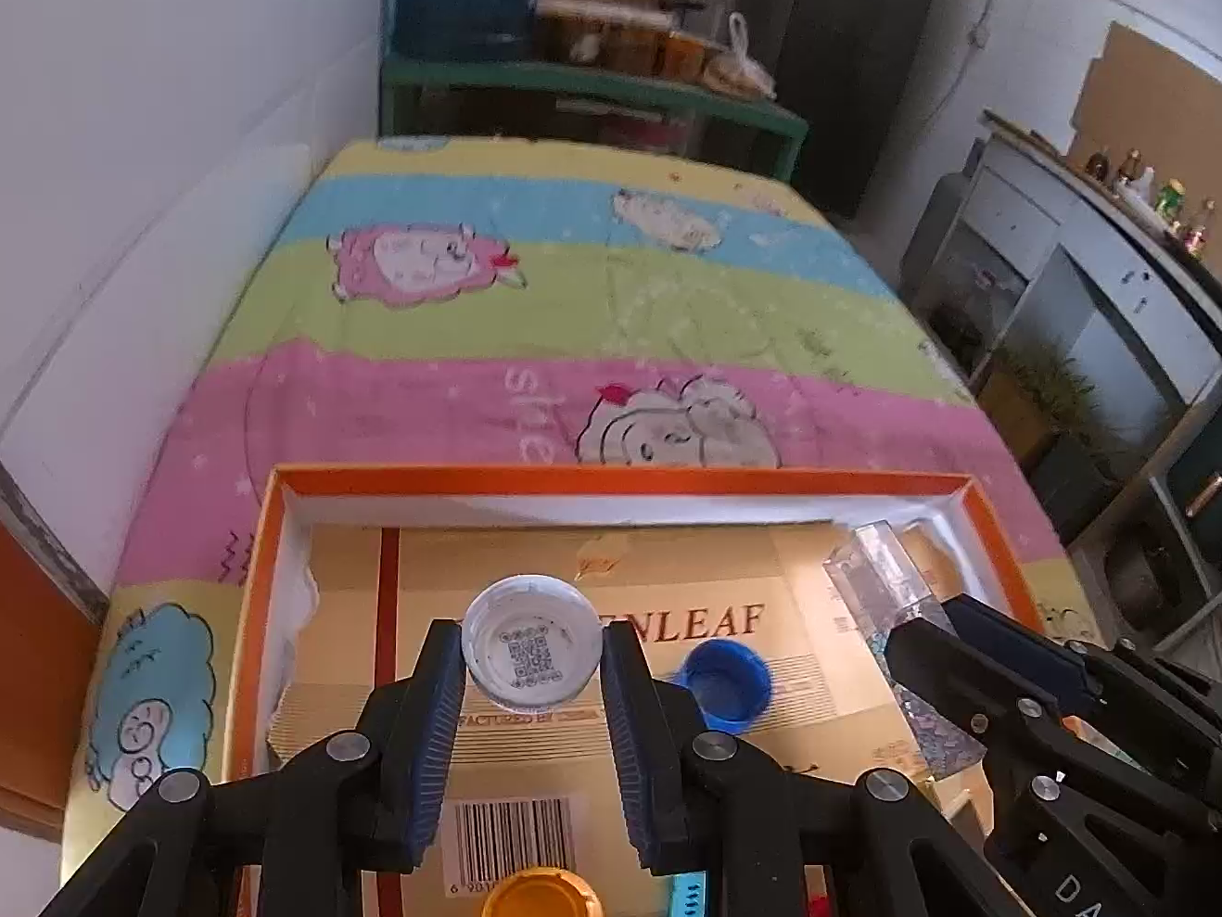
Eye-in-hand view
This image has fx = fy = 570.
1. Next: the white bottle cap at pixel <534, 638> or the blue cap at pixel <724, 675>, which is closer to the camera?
the white bottle cap
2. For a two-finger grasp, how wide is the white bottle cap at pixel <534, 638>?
30 millimetres
